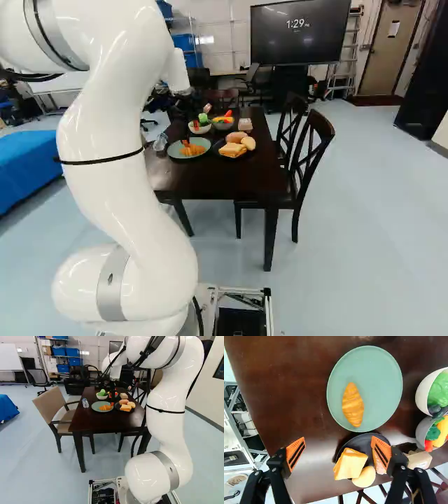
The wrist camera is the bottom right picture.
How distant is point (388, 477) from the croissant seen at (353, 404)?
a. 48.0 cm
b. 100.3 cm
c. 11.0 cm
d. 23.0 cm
a
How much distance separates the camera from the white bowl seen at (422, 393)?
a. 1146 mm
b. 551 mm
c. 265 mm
c
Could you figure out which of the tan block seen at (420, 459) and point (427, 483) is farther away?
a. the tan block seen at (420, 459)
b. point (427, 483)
a
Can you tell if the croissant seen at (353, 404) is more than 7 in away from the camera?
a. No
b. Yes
b
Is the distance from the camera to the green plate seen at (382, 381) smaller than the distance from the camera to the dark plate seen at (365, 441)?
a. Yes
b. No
a
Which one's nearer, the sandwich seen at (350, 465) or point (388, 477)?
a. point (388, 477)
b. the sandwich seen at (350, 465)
b
